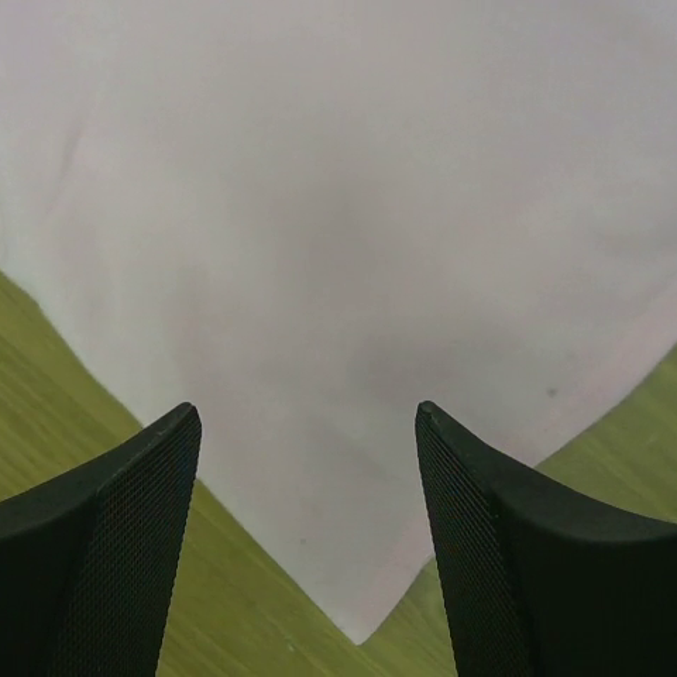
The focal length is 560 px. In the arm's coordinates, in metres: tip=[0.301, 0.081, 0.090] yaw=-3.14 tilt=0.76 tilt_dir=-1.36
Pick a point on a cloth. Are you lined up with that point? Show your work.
Cloth: at (305, 219)
Spot straight below the gripper: (348, 364)
Offset right in the image ~ -0.017 m
Offset up in the image ~ 0.058 m
Image right, in the arm's axes = (cos(yaw), sin(yaw)) = (cos(-3.14), sin(-3.14)) = (-1.000, -0.002)
Image up, in the arm's axes = (-sin(yaw), cos(yaw)) = (0.002, -1.000)
Move = offset right * image right + offset up * image up = -0.017 * (-1.000, -0.002) + 0.058 * (0.002, -1.000) = (0.017, -0.058) m
Goal = tip + move = (0.301, 0.081) + (0.017, -0.058) = (0.318, 0.023) m
Length of the move = sqrt(0.017**2 + (-0.058)**2) = 0.060 m
Lined up (within 0.02 m)? 0.060 >= 0.02, so no
